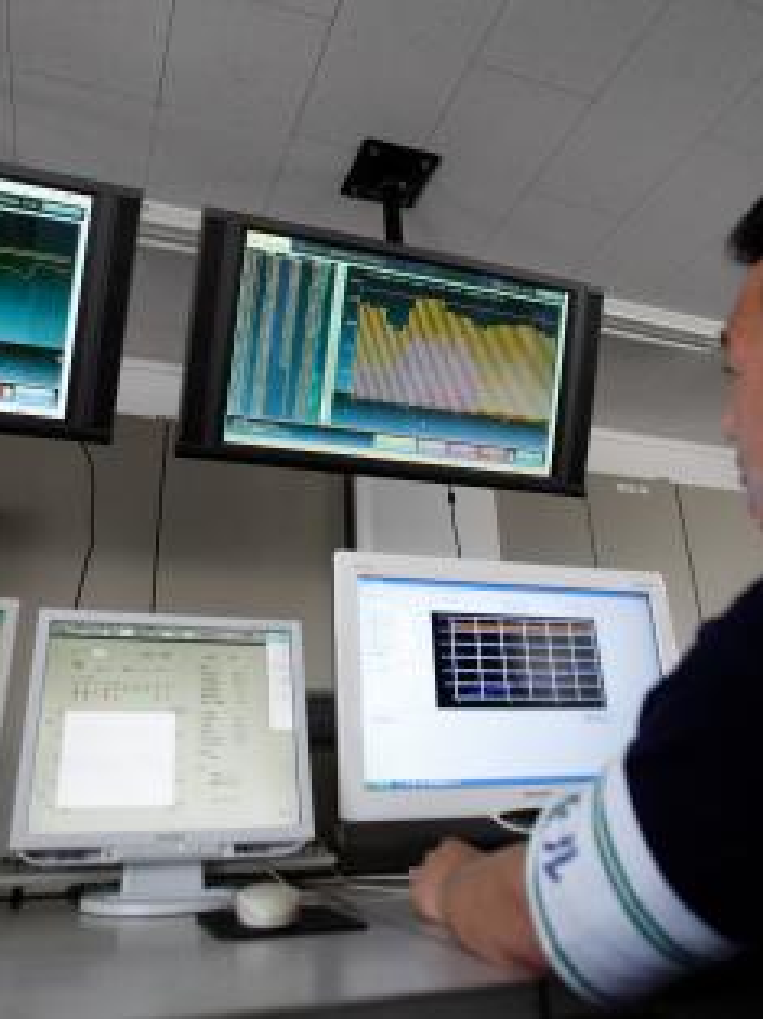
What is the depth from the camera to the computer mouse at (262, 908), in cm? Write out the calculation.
Edges: (232, 905), (300, 905)
Real size across the view ≈ 7.8 cm
Apparent size = 300 − 232 = 68 px
Focal length ≈ 740 px
Depth = focal length × real size / apparent size = 740 × 7.8 / 68 = 84.9 cm
